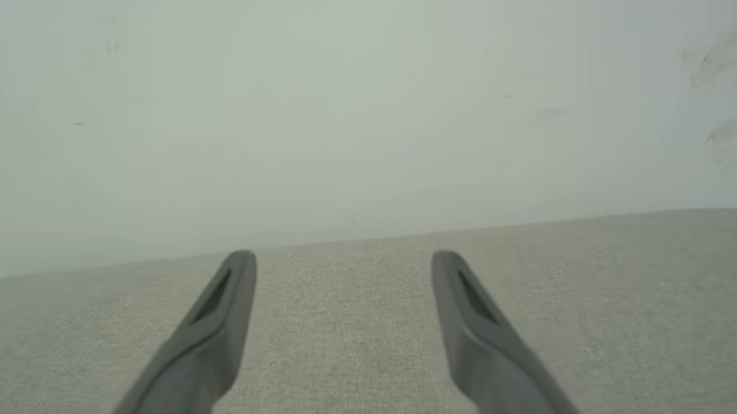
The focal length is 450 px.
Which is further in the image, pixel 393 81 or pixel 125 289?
pixel 393 81

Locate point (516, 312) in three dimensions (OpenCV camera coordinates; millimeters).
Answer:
(109, 77, 329)

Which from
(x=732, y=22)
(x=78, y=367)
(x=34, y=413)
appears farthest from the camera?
(x=732, y=22)

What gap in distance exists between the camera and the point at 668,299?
0.323 metres

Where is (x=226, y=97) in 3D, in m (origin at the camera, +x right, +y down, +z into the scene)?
(-0.190, -0.147, 0.593)

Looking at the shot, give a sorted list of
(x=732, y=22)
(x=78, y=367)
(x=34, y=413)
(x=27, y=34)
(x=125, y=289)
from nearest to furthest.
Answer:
(x=34, y=413), (x=78, y=367), (x=125, y=289), (x=732, y=22), (x=27, y=34)

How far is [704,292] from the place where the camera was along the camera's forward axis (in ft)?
1.071

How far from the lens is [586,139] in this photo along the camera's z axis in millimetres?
576

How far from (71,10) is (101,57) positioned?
0.066 m

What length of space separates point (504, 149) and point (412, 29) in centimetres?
18.8

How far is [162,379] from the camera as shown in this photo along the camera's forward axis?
0.068 meters

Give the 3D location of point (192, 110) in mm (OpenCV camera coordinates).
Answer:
(-241, -133, 603)

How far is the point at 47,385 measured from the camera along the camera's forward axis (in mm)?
325

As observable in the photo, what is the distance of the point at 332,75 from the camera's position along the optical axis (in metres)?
0.570

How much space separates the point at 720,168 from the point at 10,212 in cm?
105.5

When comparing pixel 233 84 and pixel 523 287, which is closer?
pixel 523 287

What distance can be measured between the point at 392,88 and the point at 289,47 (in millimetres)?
137

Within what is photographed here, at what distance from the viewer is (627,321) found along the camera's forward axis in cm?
30.7

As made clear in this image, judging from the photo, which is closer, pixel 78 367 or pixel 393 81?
pixel 78 367

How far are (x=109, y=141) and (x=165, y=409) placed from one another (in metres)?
0.681

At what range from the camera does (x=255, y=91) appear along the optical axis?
58.6 centimetres

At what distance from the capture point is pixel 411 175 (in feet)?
2.015

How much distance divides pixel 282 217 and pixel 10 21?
45.6 centimetres
